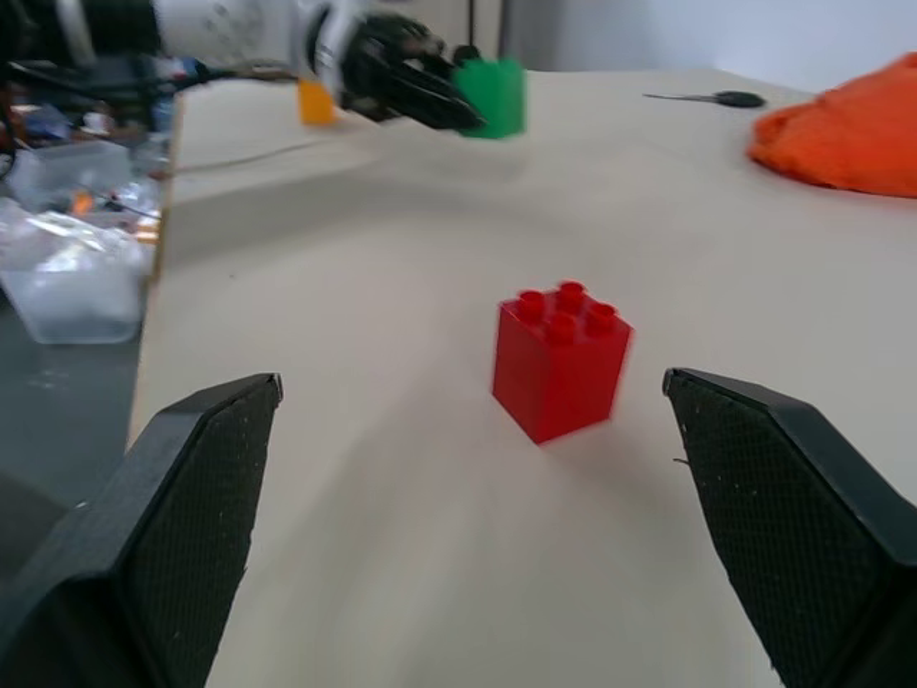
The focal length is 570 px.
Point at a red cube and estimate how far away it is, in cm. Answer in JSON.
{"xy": [560, 360], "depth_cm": 16.3}
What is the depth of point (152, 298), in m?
0.249
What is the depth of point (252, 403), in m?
0.090
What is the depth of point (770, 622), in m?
0.072
